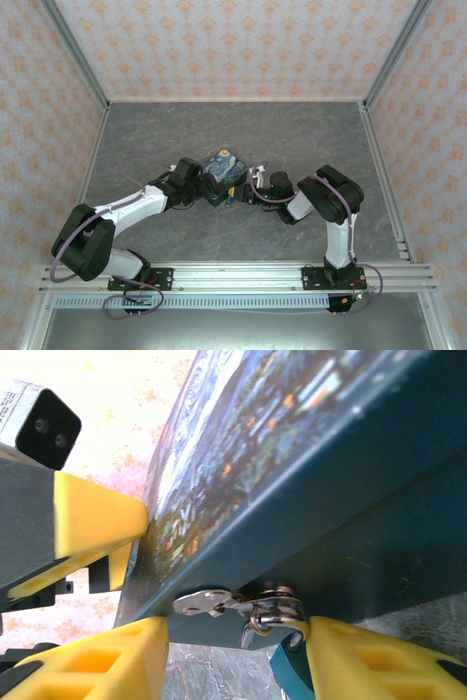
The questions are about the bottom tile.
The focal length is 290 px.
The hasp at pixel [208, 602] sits 2 centimetres from the gripper's fingertips.
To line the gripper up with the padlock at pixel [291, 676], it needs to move 2 centimetres right.
